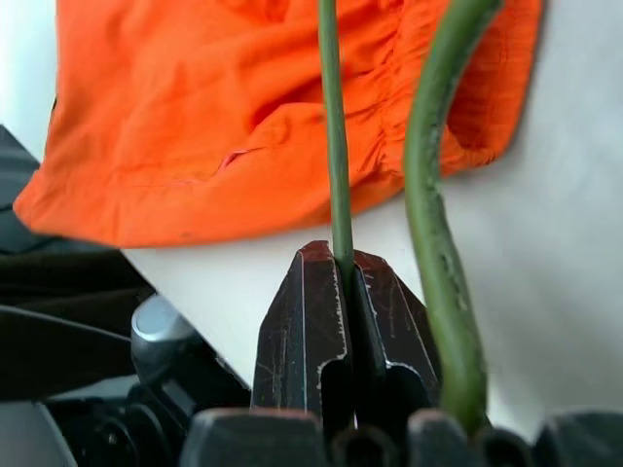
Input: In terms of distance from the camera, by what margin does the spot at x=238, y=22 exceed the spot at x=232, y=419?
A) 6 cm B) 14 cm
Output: B
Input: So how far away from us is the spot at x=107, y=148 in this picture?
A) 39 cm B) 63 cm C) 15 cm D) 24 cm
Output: D
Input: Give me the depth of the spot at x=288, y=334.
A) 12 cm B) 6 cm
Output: B
